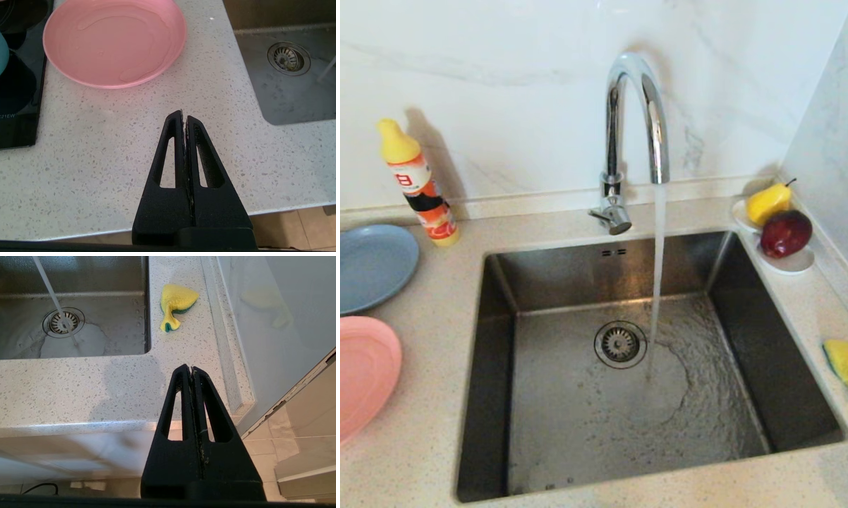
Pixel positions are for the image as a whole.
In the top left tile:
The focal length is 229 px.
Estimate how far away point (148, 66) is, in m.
0.330
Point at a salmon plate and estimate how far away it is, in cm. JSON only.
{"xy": [114, 40], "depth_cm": 35.5}
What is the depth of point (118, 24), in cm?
37.0
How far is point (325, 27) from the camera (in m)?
0.678
